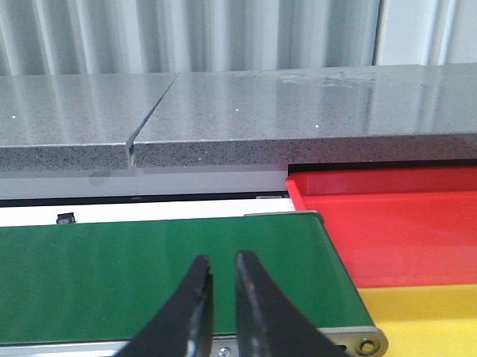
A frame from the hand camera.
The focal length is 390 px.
Q1. Give the straight-line distance between the yellow tray at <428, 321> and the tool tip. (in millimetres) No need to be exact.
A1. Approximately 290 millimeters.

Q2. Compare the red tray at <402, 224> and the green conveyor belt: which is nearer the fingertips?
A2. The green conveyor belt, it's closer.

